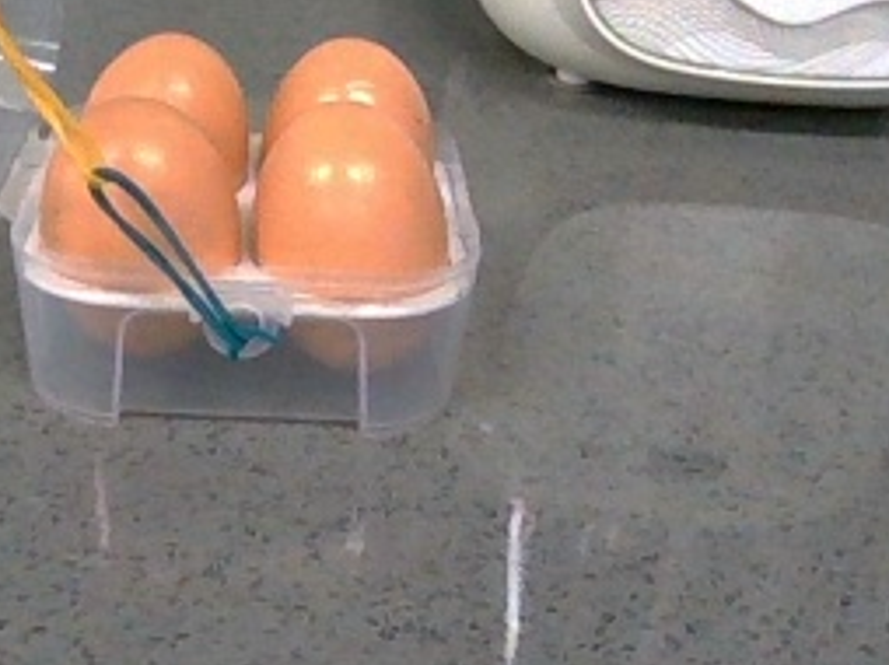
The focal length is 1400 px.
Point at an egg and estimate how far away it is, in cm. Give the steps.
Position in the image: (176, 71)
Endpoints: (116, 57), (247, 124)
Span in the image = sqrt((247 - 116)**2 + (124 - 57)**2) = 147 px
Physical span ~ 3.3 cm
Depth = focal length * physical span / span in the image = 1400 * 3.3 / 147 = 31.4 cm
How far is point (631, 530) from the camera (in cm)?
27.9
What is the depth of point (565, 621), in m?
0.25
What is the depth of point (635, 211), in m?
0.42
